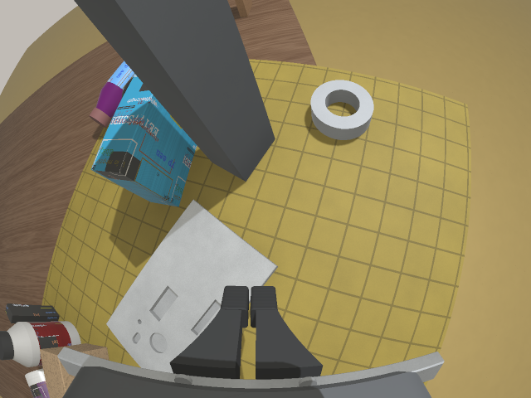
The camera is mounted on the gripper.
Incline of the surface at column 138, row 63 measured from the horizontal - 90 deg
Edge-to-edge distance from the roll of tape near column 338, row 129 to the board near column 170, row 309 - 12.0 centimeters
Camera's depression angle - 69 deg
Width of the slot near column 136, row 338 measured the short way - 0.7 centimeters
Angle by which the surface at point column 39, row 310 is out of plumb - 0 deg
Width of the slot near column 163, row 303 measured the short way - 1.4 centimeters
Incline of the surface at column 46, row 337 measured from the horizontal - 90 deg
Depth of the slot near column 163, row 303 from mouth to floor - 0.6 centimeters
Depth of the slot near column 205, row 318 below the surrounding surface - 0.5 centimeters
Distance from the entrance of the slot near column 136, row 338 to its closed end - 0.4 centimeters
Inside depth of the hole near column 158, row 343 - 0.4 centimeters
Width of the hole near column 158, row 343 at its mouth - 2.0 centimeters
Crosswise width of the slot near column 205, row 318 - 0.7 centimeters
